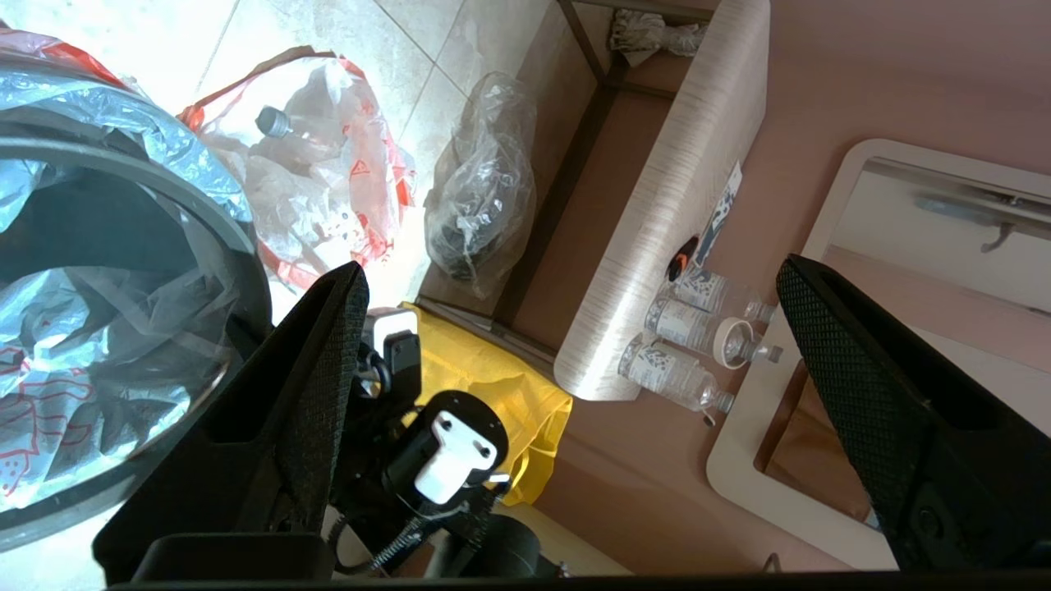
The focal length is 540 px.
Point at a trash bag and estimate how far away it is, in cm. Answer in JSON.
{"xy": [483, 198], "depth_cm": 85.8}
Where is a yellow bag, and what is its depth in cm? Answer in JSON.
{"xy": [469, 366], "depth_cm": 86.6}
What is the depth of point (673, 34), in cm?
110.5
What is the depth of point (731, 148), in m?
0.94
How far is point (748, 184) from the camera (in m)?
1.07
